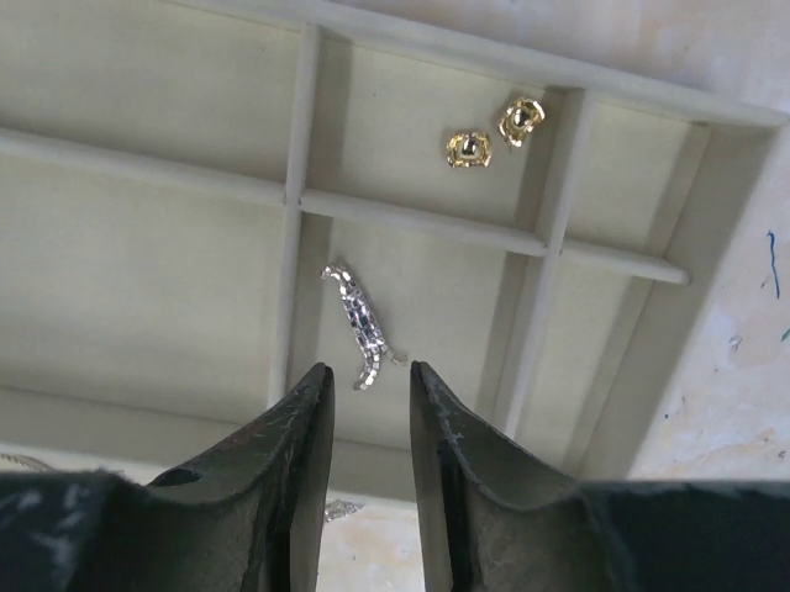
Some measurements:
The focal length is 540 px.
To bring the tool in line with the small stud at (525,114), nudge it right.
The left-right offset of the cream divided tray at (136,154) with respect to the end effector is 2.7 inches left.
